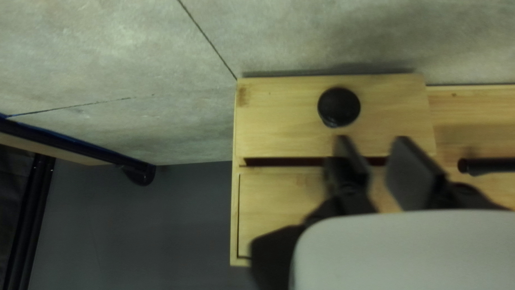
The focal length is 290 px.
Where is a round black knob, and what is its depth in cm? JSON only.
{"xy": [338, 106], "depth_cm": 22.4}
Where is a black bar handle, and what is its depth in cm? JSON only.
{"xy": [491, 166], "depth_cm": 22.6}
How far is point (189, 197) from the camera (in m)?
0.628
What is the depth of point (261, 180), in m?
0.236
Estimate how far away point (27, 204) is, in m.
0.691
